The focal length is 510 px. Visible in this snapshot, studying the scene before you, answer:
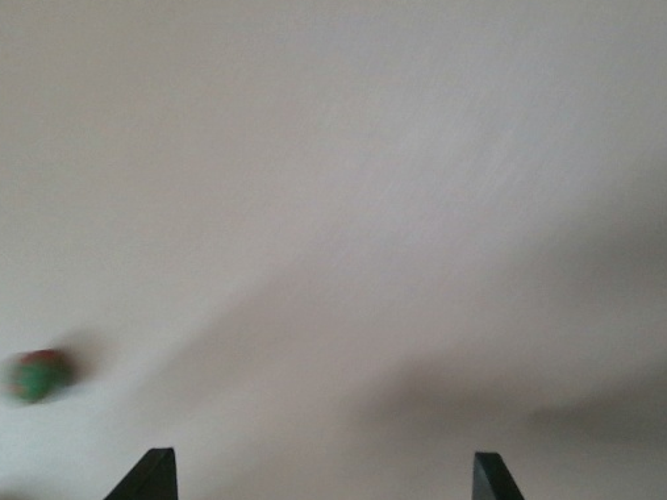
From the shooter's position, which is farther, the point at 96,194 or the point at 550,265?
the point at 96,194

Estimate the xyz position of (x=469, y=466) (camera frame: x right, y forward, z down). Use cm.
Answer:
(5.4, 19.7, 8.7)

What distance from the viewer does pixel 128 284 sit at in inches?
10.82

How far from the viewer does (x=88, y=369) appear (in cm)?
29.9

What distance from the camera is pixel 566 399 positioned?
0.578 feet

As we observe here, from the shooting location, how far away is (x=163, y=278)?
263 millimetres

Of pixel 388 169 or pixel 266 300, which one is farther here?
pixel 266 300

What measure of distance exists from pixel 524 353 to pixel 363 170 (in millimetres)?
93

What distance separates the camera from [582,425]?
0.571ft

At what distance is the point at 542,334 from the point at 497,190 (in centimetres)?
5.5

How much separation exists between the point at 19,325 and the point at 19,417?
6.6 centimetres

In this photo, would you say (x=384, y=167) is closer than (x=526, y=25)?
No

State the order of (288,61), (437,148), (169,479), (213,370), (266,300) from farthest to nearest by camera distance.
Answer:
1. (213,370)
2. (266,300)
3. (288,61)
4. (437,148)
5. (169,479)

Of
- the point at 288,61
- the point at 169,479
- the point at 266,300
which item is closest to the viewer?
the point at 169,479

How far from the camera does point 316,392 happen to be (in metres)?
0.227

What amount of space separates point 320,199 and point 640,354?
0.133 m

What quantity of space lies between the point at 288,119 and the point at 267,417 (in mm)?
138

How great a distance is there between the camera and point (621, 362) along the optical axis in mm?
166

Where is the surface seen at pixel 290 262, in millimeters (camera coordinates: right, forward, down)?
(-19, 226, 6)

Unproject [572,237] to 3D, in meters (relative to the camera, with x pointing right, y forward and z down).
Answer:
(0.082, 0.170, -0.004)

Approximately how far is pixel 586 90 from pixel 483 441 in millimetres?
133

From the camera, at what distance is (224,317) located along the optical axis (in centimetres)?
24.7

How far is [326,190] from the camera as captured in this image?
21.3cm
